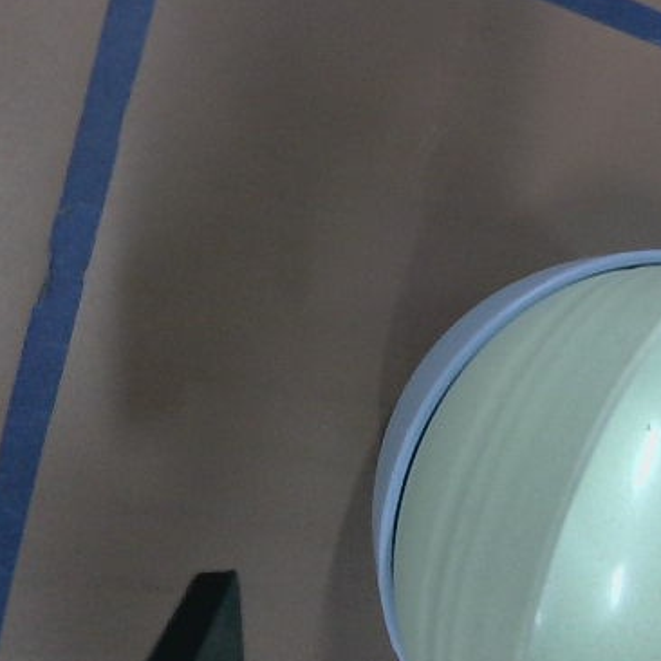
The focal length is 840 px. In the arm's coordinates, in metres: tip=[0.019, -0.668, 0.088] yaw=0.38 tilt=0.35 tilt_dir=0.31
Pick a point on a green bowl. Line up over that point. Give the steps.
Green bowl: pixel (616, 502)
Spot straight below the gripper: (488, 587)
Gap right in the image ≈ 0.074 m
Gap up in the image ≈ -0.021 m (measured parallel to the ground, though from here the point appears above the landing spot)
Image right, in the arm's axes = (cos(yaw), sin(yaw)) = (cos(0.38), sin(0.38)) = (0.929, 0.371)
Image up, in the arm's axes = (-sin(yaw), cos(yaw)) = (-0.371, 0.929)
Move = gap right * image right + gap up * image up = 0.074 * (0.929, 0.371) + (-0.021) * (-0.371, 0.929) = (0.077, 0.008) m
Target = tip + move = (0.019, -0.668) + (0.077, 0.008) = (0.096, -0.660) m
Distance to move = sqrt(0.077^2 + 0.008^2) = 0.077 m
Lined up before the move (within 0.02 m)? 0.077 >= 0.02, so no
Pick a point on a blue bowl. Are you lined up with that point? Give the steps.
Blue bowl: pixel (423, 425)
Spot straight below the gripper: (488, 587)
Gap right in the image ≈ -0.001 m
Gap up in the image ≈ 0.023 m
Image right, in the arm's axes = (cos(yaw), sin(yaw)) = (cos(0.38), sin(0.38)) = (0.929, 0.371)
Image up, in the arm's axes = (-sin(yaw), cos(yaw)) = (-0.371, 0.929)
Move = gap right * image right + gap up * image up = -0.001 * (0.929, 0.371) + 0.023 * (-0.371, 0.929) = (-0.009, 0.021) m
Target = tip + move = (0.019, -0.668) + (-0.009, 0.021) = (0.010, -0.647) m
Distance to move = sqrt((-0.009)^2 + 0.021^2) = 0.023 m
Lined up (within 0.02 m)? 0.023 >= 0.02, so no
